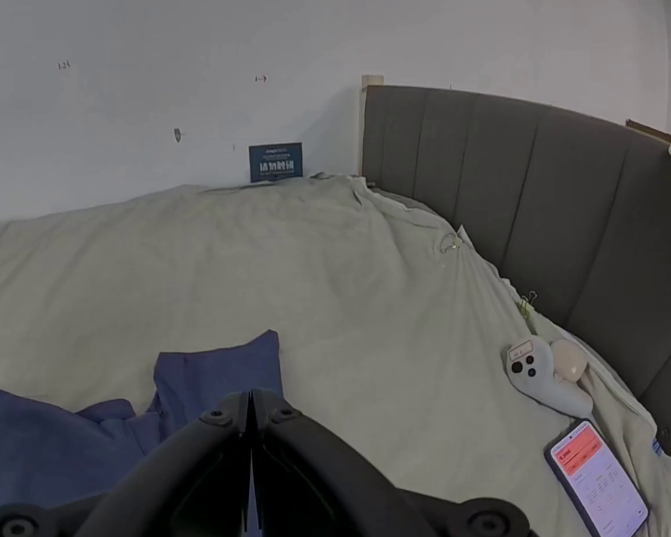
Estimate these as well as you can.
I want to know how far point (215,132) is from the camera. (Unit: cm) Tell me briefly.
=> Point (215,132) appears at a camera distance of 92.0 centimetres.
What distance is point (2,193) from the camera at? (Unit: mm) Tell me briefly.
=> Point (2,193) is at a depth of 683 millimetres.
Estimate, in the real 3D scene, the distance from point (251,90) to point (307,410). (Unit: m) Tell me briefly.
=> Between point (251,90) and point (307,410), the distance is 0.930 metres.
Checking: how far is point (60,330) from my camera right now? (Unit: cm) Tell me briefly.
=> The z-distance from the camera to point (60,330) is 35.8 centimetres.
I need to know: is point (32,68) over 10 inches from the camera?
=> yes
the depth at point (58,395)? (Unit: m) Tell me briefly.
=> Point (58,395) appears at a camera distance of 0.275 metres.
